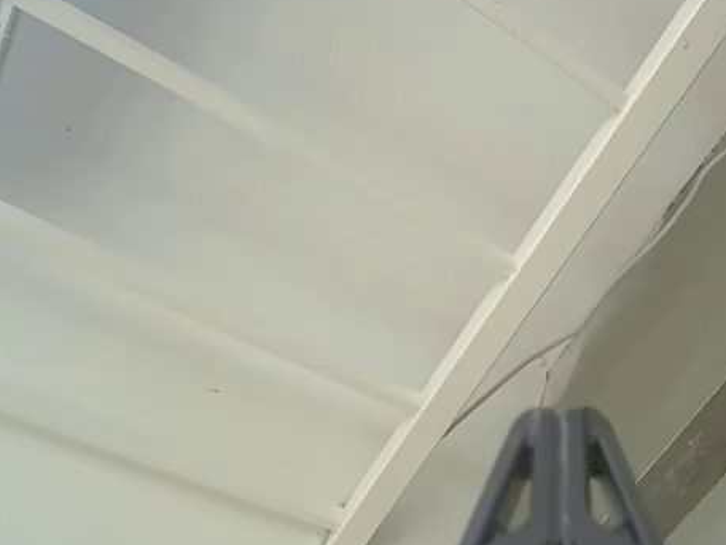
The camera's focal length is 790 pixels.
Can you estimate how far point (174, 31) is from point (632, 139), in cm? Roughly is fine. Approx. 54 cm.
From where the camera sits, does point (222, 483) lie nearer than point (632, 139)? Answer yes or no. No.
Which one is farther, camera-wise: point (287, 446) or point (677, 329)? Point (287, 446).
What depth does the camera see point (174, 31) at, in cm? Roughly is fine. Approx. 96 cm.
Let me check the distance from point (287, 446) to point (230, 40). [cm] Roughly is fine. Approx. 48 cm.
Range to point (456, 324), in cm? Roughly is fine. Approx. 107 cm.
